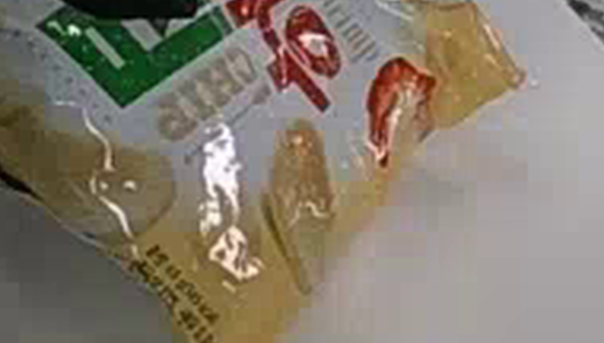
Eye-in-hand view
Operator: Tell me the distance from the camera to the spot at pixel column 23, row 96. [centimeters] A rough figure will do. Format: JSON
Robot: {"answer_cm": 20}
Operator: Estimate how far from the lens the spot at pixel column 185, row 52 is. [centimeters] A rough figure will do. Format: JSON
Robot: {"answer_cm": 23}
Operator: Next: the spot at pixel column 602, row 185 or the spot at pixel column 55, row 309, which is closer to the camera? Format: JSON
Robot: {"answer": "spot at pixel column 55, row 309"}
Operator: Please give distance of the spot at pixel column 542, row 90 from the spot at pixel column 185, row 52. [centimeters] A rough figure will do. Format: JSON
Robot: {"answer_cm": 29}
Operator: Is the spot at pixel column 166, row 252 set back farther from the camera than the spot at pixel column 542, row 90? Format: JSON
Robot: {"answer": false}
Operator: How far is the spot at pixel column 23, row 96 to the spot at pixel column 602, row 185? [centimeters] A rough figure will do. Format: JSON
Robot: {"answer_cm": 32}
